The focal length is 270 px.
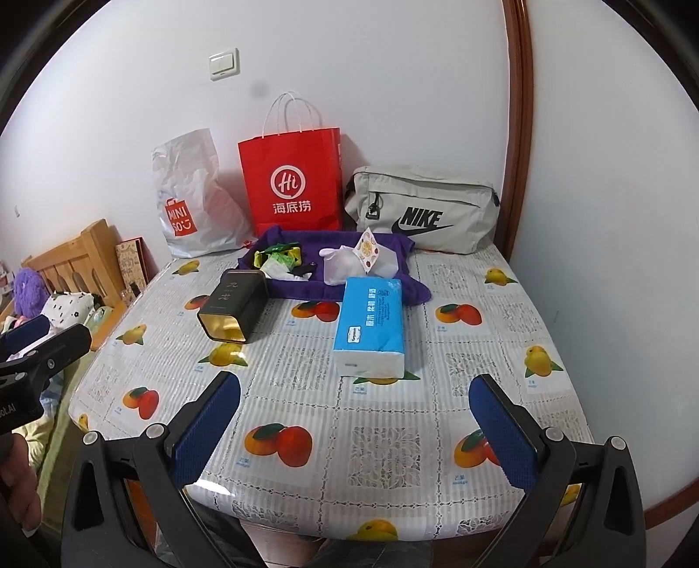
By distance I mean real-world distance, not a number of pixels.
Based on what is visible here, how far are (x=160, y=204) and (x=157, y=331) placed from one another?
346 millimetres

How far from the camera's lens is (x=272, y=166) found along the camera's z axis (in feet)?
1.818

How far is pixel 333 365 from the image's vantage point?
36.9 centimetres

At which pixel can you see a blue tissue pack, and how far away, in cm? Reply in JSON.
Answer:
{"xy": [371, 326], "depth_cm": 34.2}

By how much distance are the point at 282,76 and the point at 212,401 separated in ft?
2.475

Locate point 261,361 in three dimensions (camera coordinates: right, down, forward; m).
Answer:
(-0.137, 0.096, 0.372)

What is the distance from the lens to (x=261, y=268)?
0.501m

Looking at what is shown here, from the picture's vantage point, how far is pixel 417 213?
22.38 inches

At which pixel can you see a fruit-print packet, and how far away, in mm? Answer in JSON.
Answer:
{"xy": [367, 251], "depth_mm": 483}

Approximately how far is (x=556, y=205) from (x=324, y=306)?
1.940 feet

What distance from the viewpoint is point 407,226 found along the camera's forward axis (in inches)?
22.93

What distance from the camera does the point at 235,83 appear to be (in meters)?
0.502

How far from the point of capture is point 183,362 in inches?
14.26

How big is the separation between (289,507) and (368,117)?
786 mm

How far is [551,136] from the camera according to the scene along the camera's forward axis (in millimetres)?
440

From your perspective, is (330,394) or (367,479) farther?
(330,394)

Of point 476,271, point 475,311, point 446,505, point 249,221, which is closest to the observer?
point 446,505

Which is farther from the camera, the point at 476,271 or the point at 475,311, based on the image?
the point at 476,271

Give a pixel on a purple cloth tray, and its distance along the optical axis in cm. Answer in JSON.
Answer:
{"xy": [306, 284], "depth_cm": 46.1}

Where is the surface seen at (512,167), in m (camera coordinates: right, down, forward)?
(0.447, -0.367, 0.605)

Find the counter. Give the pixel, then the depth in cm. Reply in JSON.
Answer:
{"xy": [393, 436], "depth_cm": 27.9}
